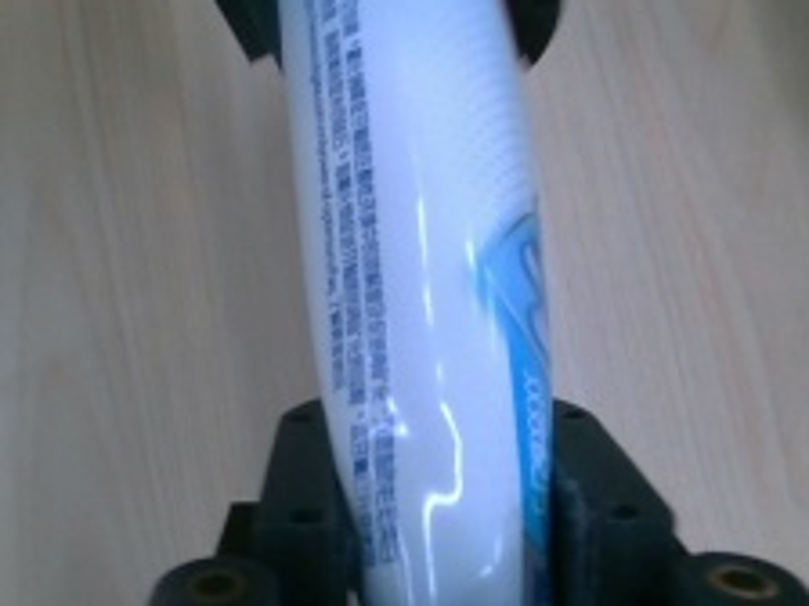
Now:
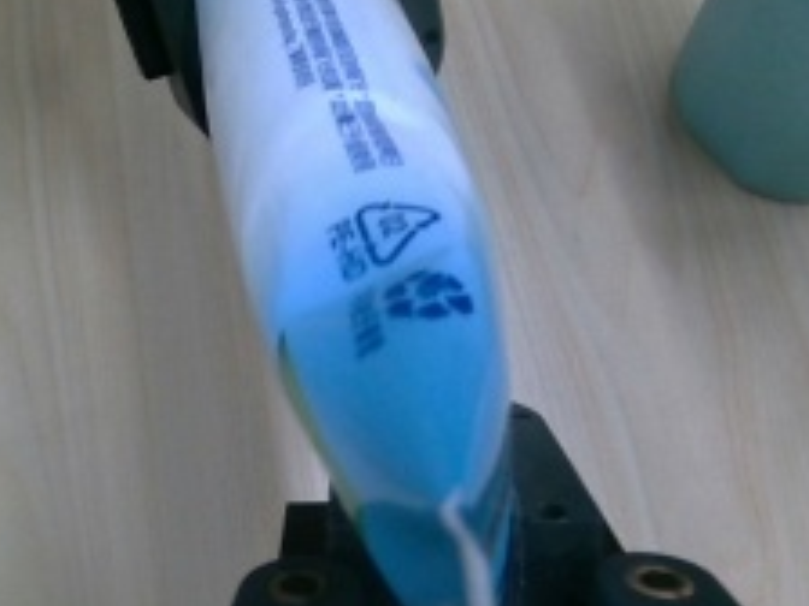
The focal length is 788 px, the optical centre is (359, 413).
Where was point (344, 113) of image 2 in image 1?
moved
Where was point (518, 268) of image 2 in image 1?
[633, 142]
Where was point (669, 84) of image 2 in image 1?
out of view
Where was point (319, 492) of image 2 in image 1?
hidden
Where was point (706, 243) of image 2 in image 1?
out of view
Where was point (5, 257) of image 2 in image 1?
[50, 146]
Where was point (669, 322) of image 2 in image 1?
out of view
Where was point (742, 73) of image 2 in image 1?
out of view
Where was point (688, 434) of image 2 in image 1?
out of view
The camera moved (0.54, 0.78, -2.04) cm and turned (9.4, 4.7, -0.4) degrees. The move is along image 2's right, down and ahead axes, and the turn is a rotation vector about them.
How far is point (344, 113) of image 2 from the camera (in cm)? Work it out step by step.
In image 1: it moved, so can't triangulate
Depth by eye ~ 8.6 cm
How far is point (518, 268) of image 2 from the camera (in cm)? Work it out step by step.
In image 1: (633, 142)
Lens distortion: small
Corrected for the turn = (633, 142) rotated by (-9.4, -4.7, 0.4) degrees = (554, 286)
Shift in x = 554 - 518 = 36 px
Pixels from centre = 554 - 359 = 195 px
Depth = (focal length * move right - pixels from centre * move ahead) / shift = (788 * 0.54 - 195 * (-2.04)) / 36 = (425.52 - (-397.8)) / 36 = 823.32 / 36 = 22.9 cm
